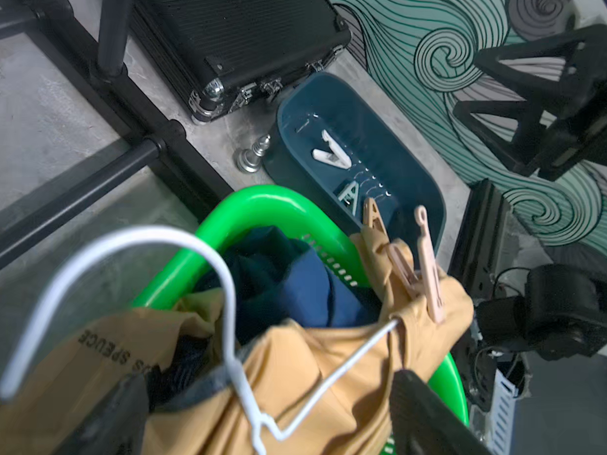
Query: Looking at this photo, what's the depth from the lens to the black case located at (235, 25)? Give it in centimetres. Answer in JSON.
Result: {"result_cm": 38.4}
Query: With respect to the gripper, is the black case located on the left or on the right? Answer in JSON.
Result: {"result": "left"}
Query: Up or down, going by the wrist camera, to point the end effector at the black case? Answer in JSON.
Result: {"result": "up"}
